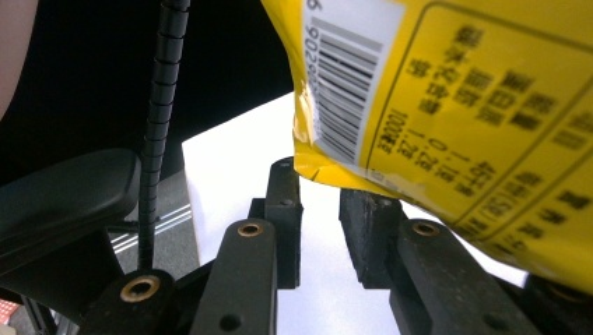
Query: What's the distance from my viewpoint to the bag at pixel 435,84 (mm)? Answer in a sentence.
Result: That's 45 millimeters.
Query: The spot at 224,228 vs the spot at 288,143: is the first one farther from the camera? Answer yes or no.
Result: No
Query: Camera distance of the spot at 339,288 (mm)? Answer in a sentence.
Result: It's roughly 199 millimeters from the lens.
